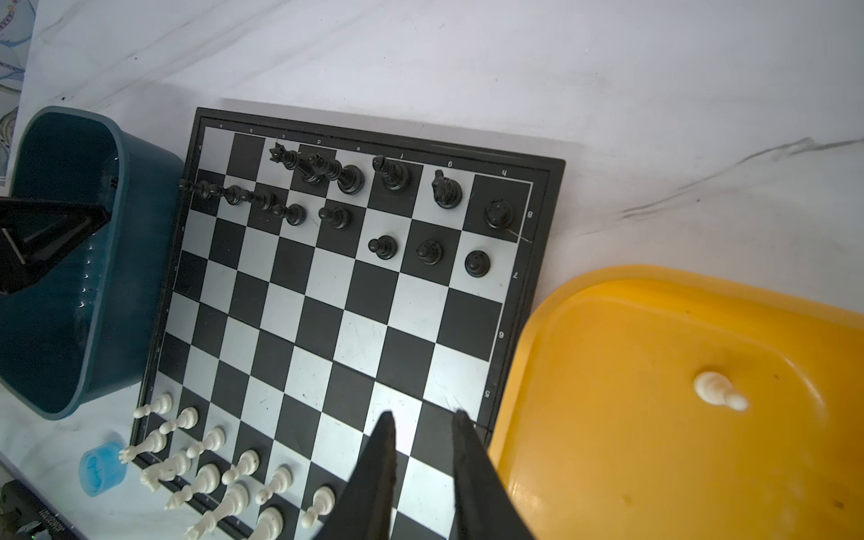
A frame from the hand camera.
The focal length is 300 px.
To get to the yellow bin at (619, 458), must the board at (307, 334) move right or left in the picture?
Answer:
right
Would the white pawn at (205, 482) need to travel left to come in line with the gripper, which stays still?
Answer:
No
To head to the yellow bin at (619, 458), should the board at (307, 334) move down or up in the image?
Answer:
down
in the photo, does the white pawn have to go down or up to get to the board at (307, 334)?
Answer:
up
